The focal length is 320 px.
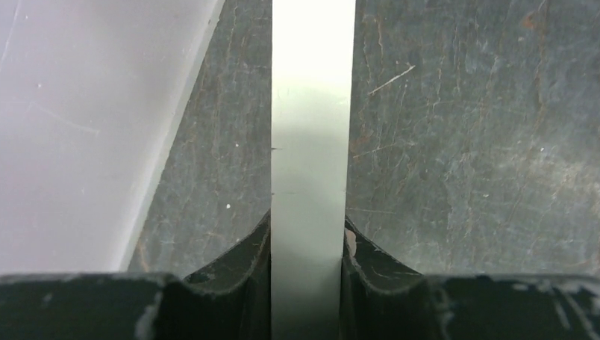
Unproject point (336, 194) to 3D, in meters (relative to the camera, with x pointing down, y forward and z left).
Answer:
(0.007, 0.096, -0.011)

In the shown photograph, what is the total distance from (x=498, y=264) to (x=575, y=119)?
0.186m

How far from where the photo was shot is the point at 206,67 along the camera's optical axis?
54.6cm

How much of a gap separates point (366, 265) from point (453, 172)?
0.360m

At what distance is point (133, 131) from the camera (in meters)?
0.529

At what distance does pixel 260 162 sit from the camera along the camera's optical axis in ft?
1.641

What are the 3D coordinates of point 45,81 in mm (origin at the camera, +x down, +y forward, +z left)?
(-106, 396, 307)

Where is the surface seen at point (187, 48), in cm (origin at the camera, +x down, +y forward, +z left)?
(-20.4, 54.7, 18.8)

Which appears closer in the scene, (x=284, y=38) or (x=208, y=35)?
(x=284, y=38)

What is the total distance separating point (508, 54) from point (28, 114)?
582 millimetres

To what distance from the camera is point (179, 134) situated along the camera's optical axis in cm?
56.3

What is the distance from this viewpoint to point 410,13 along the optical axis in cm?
42.3

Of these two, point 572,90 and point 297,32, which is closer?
point 297,32

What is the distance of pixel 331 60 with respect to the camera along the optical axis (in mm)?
90

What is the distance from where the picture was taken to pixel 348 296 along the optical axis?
0.265 feet

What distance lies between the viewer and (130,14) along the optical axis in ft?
1.468

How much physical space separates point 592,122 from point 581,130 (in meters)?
0.013

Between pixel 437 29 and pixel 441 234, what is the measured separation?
26.2 centimetres

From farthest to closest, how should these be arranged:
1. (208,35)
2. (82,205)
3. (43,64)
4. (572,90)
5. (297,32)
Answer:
1. (208,35)
2. (82,205)
3. (43,64)
4. (572,90)
5. (297,32)

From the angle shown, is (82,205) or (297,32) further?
(82,205)

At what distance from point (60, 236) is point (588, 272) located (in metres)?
0.698

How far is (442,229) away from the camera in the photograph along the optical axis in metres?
0.398

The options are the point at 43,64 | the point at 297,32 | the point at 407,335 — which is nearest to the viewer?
the point at 407,335
